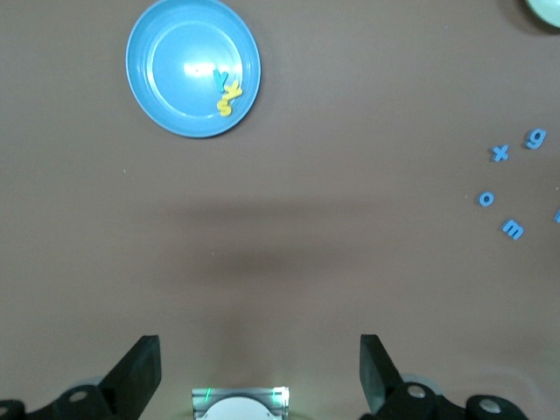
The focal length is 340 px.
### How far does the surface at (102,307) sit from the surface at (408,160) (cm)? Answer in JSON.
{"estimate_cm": 60.8}

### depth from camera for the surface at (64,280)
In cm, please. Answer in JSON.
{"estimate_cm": 60.8}

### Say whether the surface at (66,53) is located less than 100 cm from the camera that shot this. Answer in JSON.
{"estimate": true}

